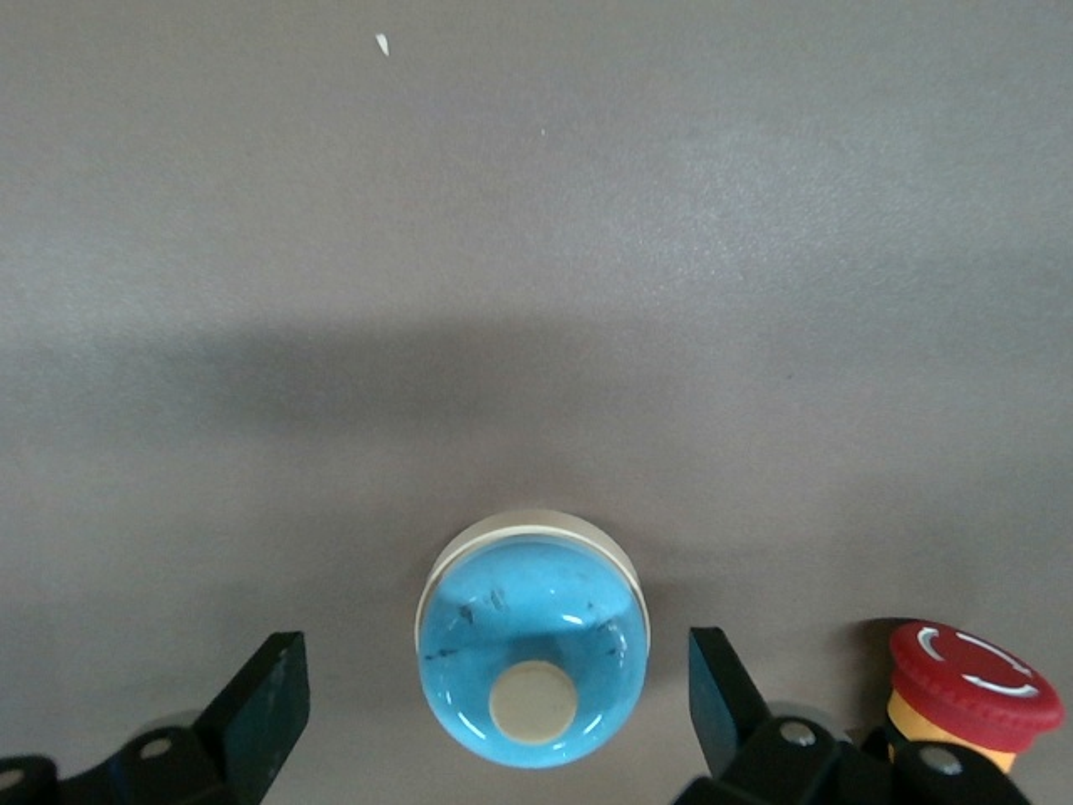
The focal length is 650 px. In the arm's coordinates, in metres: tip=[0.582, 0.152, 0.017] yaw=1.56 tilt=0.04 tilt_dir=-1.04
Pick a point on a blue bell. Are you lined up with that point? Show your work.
Blue bell: pixel (533, 638)
Where the gripper would land: (497, 641)
Error right in the image: about 0.010 m
Error up in the image: about 0.008 m
Image right, in the arm's axes = (cos(yaw), sin(yaw)) = (cos(1.56), sin(1.56)) = (0.011, 1.000)
Image up, in the arm's axes = (-sin(yaw), cos(yaw)) = (-1.000, 0.011)
Move = error right * image right + error up * image up = 0.010 * (0.011, 1.000) + 0.008 * (-1.000, 0.011) = (-0.008, 0.010) m
New position = tip + move = (0.582, 0.152) + (-0.008, 0.010) = (0.574, 0.162) m
Length of the move = sqrt((-0.008)^2 + 0.010^2) = 0.013 m
Lined up (within 0.02 m)? 0.013 < 0.02, so yes
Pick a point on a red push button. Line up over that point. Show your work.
Red push button: pixel (973, 673)
Where the gripper would land: (497, 641)
Error right in the image: about 0.120 m
Error up in the image: about -0.009 m
Image right, in the arm's axes = (cos(yaw), sin(yaw)) = (cos(1.56), sin(1.56)) = (0.011, 1.000)
Image up, in the arm's axes = (-sin(yaw), cos(yaw)) = (-1.000, 0.011)
Move = error right * image right + error up * image up = 0.120 * (0.011, 1.000) + (-0.009) * (-1.000, 0.011) = (0.010, 0.120) m
New position = tip + move = (0.582, 0.152) + (0.010, 0.120) = (0.592, 0.272) m
Length of the move = sqrt(0.010^2 + 0.120^2) = 0.120 m
Lined up to begin with (within 0.02 m)? 0.120 >= 0.02, so no
